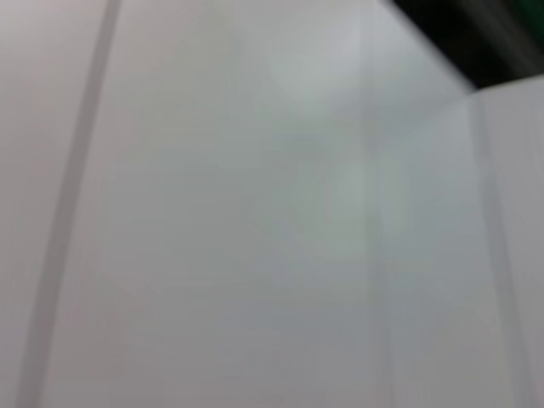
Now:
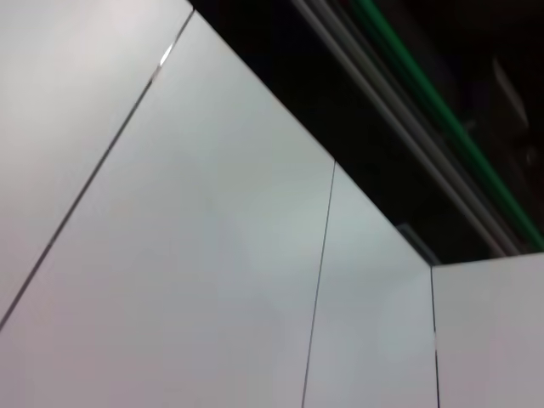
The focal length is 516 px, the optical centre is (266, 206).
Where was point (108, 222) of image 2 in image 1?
[162, 92]
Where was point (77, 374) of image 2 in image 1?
[173, 264]
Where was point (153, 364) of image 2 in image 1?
[243, 239]
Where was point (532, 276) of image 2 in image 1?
out of view
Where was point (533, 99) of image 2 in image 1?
out of view
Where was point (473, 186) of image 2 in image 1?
out of view
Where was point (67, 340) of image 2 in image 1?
[154, 232]
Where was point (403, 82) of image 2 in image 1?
out of view
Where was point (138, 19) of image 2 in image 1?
out of view
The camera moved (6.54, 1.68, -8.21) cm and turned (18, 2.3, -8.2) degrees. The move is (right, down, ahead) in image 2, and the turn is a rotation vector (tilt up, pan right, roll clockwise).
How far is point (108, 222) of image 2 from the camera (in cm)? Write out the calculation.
In image 1: (162, 92)
Lens distortion: small
With the camera's turn undone = (162, 92) rotated by (-18, -2.3, 8.2) degrees = (148, 240)
Shift in x = 148 - 108 = 40 px
Pixels from centre = 148 - 266 = -118 px
Depth = (focal length * move right - pixels from centre * move ahead) / shift = (516 * 6.54 - (-118) * (-8.21)) / 40 = (3374.64 - 968.78) / 40 = 2405.86 / 40 = 60.1 cm
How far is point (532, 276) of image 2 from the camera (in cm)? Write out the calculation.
In image 1: out of view, so can't triangulate
Depth by eye ≈ 119.1 cm
